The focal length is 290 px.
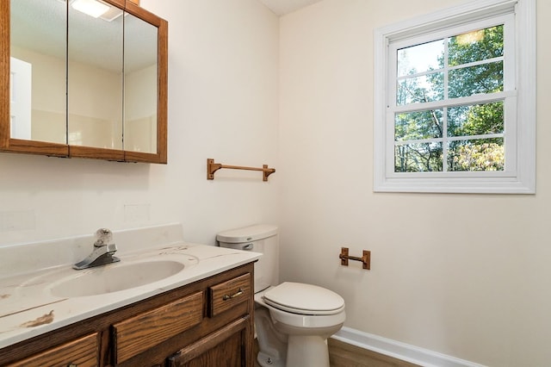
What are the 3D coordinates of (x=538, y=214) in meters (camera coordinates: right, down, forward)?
(1.35, 0.16, 1.50)

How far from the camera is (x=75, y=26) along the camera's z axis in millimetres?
1127

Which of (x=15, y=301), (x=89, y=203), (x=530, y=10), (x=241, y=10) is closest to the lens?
(x=15, y=301)

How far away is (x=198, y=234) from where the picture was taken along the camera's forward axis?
5.48ft

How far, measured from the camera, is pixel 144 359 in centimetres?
84

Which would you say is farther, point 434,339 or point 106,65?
point 434,339

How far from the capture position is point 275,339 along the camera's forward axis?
181 centimetres

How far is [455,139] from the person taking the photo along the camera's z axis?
176 cm

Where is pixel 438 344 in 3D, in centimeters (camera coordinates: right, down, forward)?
(97, 95, 173)

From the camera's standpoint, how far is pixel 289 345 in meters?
1.64

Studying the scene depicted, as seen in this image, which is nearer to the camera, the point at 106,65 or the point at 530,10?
the point at 106,65

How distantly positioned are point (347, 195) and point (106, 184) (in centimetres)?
148

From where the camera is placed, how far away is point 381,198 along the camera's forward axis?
6.34 feet

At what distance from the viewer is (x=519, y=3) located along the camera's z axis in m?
1.55

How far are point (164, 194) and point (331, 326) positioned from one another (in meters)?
1.10

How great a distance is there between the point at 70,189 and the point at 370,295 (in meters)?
1.81

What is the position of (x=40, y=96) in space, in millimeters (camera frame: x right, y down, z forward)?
(-823, -307, 1024)

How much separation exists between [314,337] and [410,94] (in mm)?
1616

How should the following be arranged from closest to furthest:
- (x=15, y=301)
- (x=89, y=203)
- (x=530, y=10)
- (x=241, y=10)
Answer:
(x=15, y=301) → (x=89, y=203) → (x=530, y=10) → (x=241, y=10)

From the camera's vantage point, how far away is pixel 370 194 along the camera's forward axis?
1.97 metres

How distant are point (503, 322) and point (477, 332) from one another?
141 mm

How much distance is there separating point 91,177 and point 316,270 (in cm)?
159

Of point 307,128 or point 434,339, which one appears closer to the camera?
point 434,339
